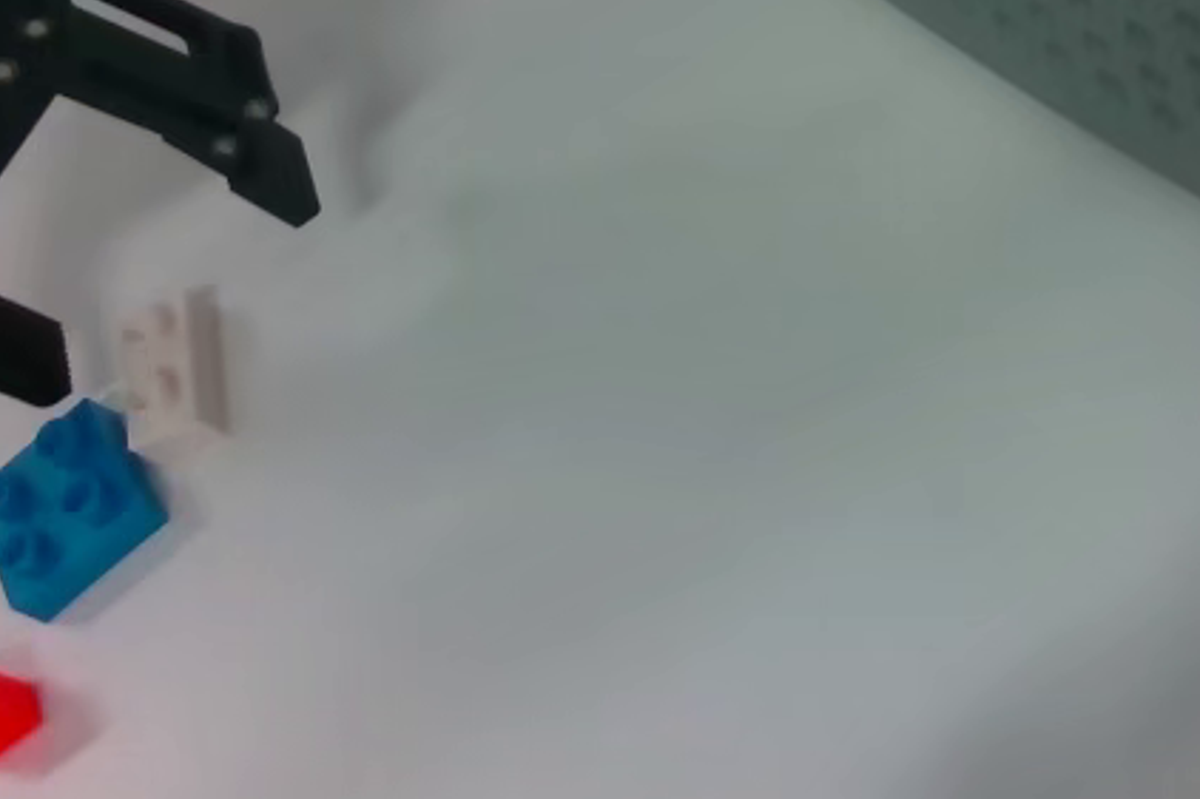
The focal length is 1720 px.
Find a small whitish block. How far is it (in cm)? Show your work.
Location: (172, 371)
Opposite edges: (164, 299), (183, 455)
Apparent size = √((183 − 164)² + (455 − 299)²) = 157 px
Real size ≈ 3.3 cm
Distance = focal length × real size ÷ apparent size = 1720 × 3.3 ÷ 157 = 36.2 cm
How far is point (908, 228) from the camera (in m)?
0.30
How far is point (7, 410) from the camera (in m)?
0.36
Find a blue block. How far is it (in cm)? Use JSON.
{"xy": [72, 504], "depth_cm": 33.1}
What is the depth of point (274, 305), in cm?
34.8
